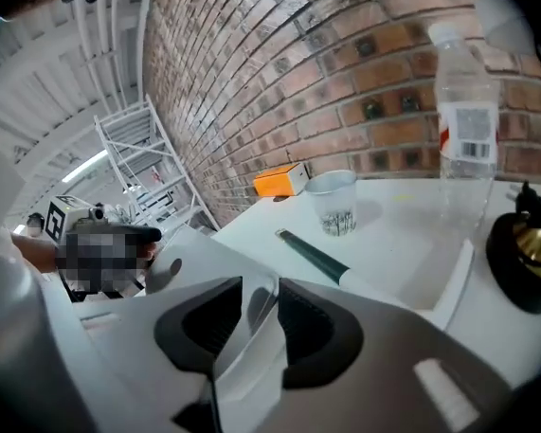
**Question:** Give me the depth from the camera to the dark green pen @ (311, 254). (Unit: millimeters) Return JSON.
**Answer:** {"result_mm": 180}

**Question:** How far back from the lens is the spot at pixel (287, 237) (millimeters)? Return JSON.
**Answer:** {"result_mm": 241}

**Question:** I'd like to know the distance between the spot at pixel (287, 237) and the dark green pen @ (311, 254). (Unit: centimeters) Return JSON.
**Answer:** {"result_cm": 6.6}

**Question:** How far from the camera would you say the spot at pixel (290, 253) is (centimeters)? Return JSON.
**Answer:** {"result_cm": 22.6}

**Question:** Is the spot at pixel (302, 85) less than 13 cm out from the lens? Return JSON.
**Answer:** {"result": false}

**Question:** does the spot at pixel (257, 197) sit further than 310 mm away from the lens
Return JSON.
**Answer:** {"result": true}

